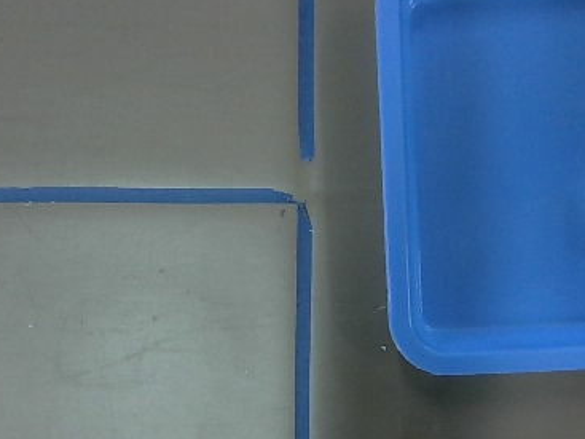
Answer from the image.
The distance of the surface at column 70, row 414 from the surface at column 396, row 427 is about 22.6cm.
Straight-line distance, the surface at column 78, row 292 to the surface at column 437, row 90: 27.7cm.
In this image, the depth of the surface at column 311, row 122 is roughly 49.6cm.
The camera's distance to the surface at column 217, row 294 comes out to 50.1cm.
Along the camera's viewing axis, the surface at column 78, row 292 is 50.4cm out.
